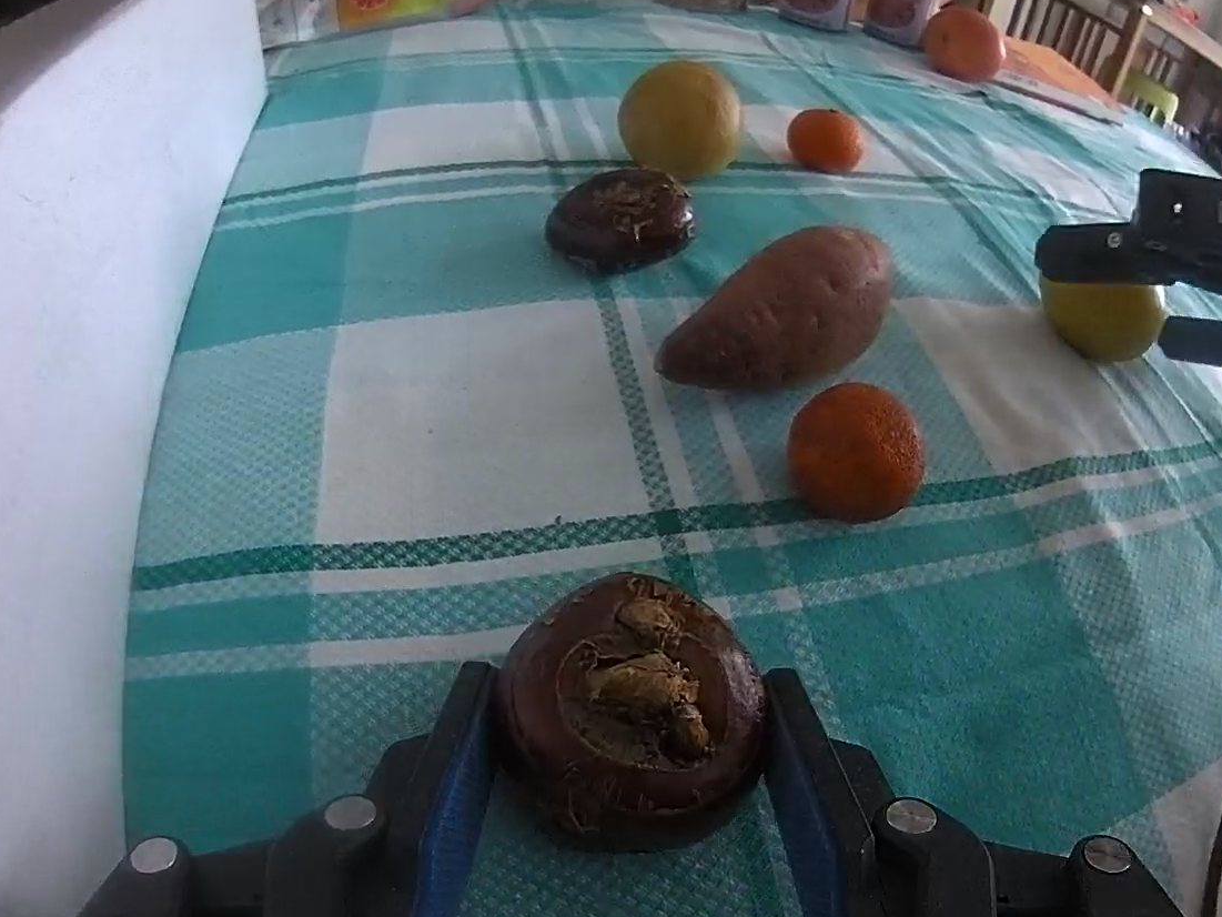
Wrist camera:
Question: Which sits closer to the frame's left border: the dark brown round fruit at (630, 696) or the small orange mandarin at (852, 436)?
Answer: The dark brown round fruit

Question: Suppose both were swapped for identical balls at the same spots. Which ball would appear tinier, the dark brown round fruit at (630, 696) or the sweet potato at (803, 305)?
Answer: The sweet potato

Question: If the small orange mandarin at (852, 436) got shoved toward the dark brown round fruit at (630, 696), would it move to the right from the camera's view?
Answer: No

